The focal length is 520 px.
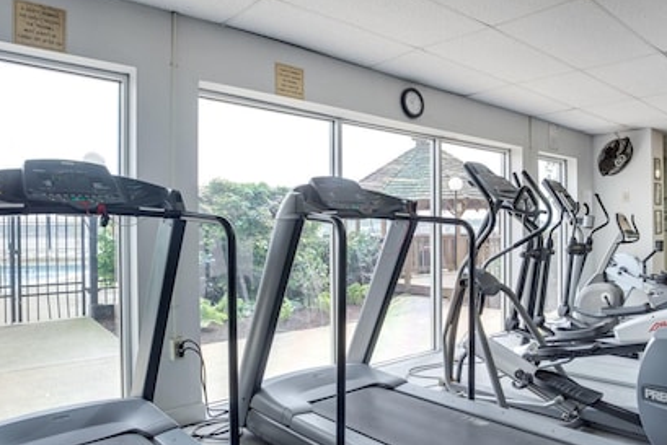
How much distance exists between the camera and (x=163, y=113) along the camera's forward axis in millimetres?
3147

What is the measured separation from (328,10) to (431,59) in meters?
1.11

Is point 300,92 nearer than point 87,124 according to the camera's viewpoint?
No

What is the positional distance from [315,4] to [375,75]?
1.27 metres

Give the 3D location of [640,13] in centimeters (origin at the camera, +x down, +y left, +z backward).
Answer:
(-124, -182, -297)

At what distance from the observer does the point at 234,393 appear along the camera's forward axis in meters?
2.19

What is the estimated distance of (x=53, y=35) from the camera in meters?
2.83

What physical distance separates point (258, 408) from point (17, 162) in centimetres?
181

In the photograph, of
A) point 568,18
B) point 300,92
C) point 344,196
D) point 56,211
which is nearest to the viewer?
point 56,211

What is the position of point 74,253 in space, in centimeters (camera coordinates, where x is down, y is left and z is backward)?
(18, 146, -315)

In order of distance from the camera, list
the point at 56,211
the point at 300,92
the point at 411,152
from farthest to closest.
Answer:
the point at 411,152 → the point at 300,92 → the point at 56,211

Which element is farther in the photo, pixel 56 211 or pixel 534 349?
pixel 534 349

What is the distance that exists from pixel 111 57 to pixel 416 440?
2.53m

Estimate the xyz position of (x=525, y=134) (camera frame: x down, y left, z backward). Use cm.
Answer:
(-98, -215, -564)

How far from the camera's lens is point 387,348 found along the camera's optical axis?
15.6 ft

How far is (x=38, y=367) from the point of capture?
3.18 metres

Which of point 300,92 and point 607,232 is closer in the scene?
point 300,92

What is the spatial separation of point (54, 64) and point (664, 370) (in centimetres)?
354

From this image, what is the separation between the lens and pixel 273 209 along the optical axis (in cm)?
388

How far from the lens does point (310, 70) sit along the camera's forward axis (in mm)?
3776

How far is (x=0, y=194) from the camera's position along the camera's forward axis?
1.87 m

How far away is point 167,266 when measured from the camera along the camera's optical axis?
2.66 m

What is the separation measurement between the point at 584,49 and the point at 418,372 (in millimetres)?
2720
